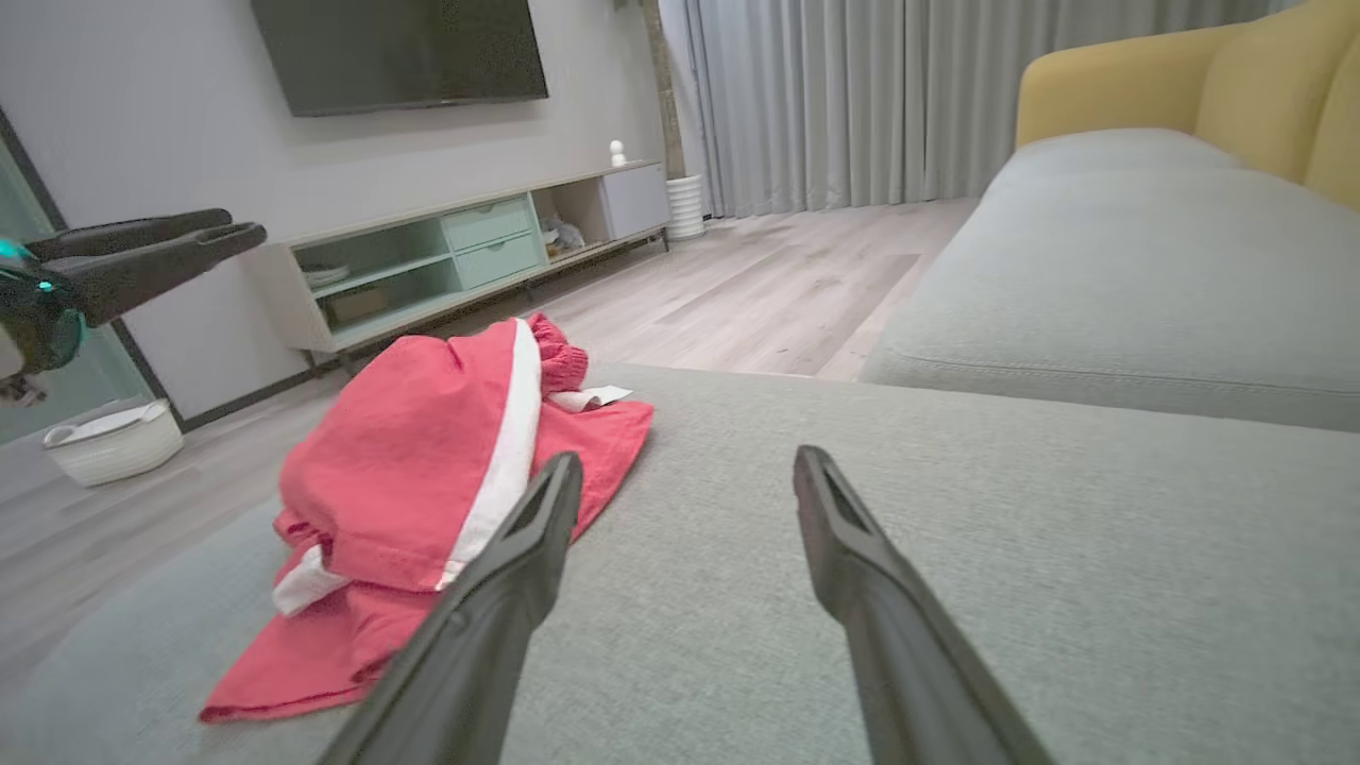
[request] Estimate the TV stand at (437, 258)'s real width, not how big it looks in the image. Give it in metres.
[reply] It measures about 0.374 m.
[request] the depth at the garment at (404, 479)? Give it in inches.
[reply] About 10.8 in.
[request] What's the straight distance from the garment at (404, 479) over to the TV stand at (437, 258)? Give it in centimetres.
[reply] The distance is about 198.2 cm.
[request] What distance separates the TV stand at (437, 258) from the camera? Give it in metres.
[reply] Close to 1.975 m.
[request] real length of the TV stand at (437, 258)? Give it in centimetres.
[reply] Maybe 195.2 cm.
